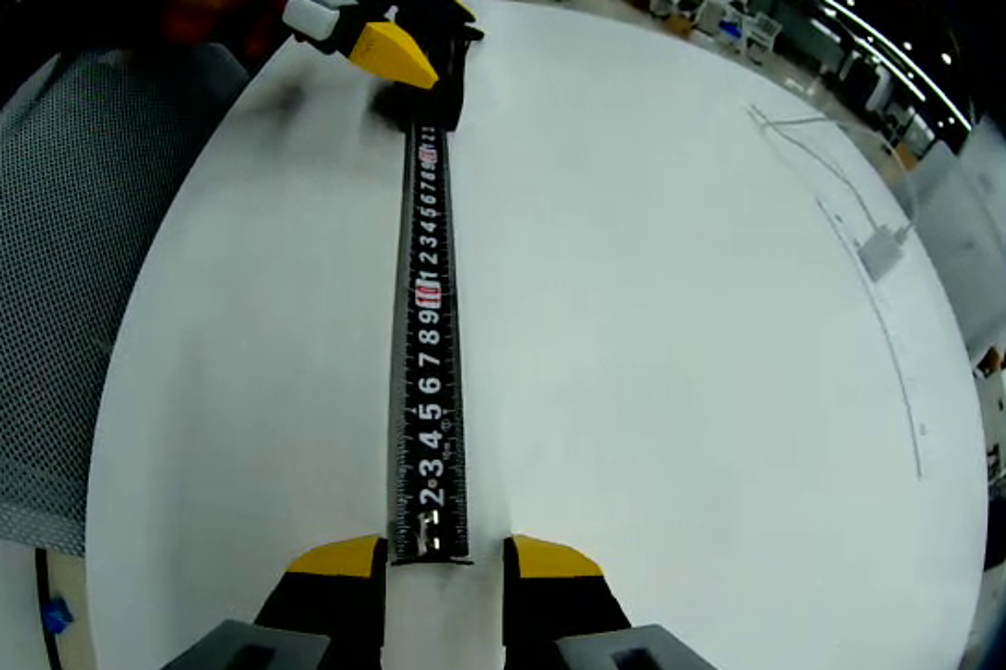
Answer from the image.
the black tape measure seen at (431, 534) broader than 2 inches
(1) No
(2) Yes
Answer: 1
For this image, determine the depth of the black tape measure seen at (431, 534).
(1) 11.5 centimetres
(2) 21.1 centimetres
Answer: 1
